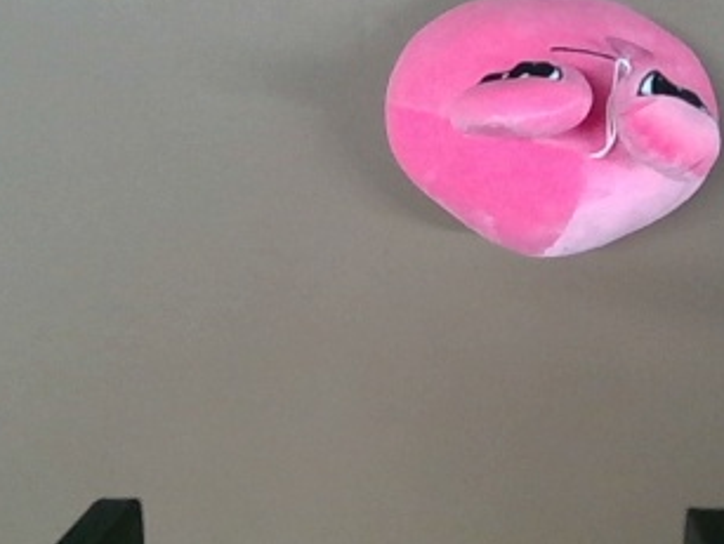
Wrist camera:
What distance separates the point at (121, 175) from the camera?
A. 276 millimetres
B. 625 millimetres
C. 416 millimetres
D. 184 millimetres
B.
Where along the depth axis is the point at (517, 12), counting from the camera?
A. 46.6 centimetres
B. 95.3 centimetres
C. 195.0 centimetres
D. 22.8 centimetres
A.
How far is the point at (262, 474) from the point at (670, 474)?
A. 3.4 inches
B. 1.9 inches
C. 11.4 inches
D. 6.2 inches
C.
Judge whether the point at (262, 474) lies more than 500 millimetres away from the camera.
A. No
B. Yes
B.
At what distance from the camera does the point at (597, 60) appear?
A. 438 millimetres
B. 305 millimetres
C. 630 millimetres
A.
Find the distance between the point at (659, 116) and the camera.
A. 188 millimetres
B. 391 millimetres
B.
